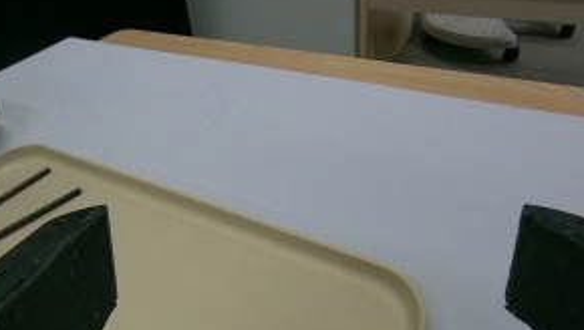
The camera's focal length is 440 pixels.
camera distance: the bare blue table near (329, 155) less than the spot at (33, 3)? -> yes
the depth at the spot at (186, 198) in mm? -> 305
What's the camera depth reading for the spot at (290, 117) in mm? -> 406
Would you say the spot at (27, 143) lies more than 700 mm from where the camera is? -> no
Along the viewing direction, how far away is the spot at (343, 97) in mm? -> 427
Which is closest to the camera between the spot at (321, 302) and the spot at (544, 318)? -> spot at (544, 318)
